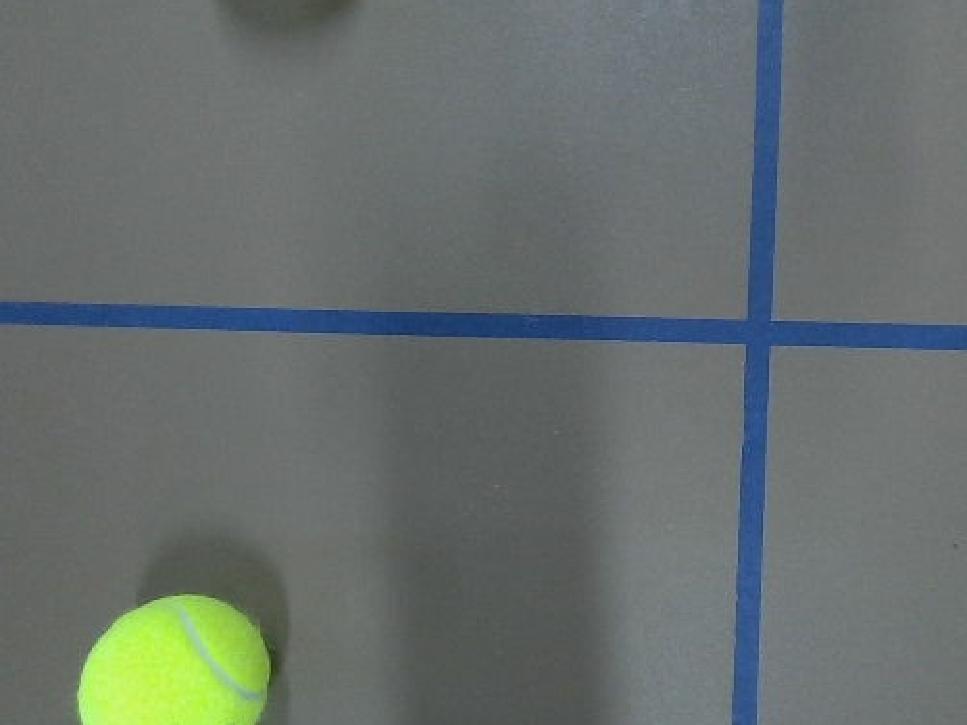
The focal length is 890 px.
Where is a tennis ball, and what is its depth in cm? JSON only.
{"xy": [173, 675], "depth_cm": 32.6}
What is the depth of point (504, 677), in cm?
37.6
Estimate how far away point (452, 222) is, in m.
0.377
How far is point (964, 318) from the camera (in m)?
0.360
